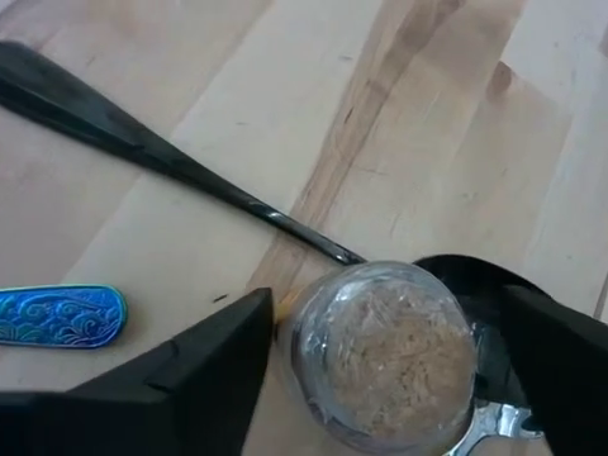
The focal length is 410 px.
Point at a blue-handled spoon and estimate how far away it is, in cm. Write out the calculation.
Pixel: (31, 314)
Opposite edges: (34, 288), (34, 346)
Size in pixels = 346 - 288 = 58 px
True size ≈ 1.5 cm
Depth = focal length * true size / size in pixels = 410 * 1.5 / 58 = 10.6 cm
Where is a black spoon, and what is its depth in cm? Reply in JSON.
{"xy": [171, 160], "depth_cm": 12.4}
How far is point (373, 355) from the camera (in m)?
0.078
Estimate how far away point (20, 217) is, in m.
0.110
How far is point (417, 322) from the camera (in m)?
0.081
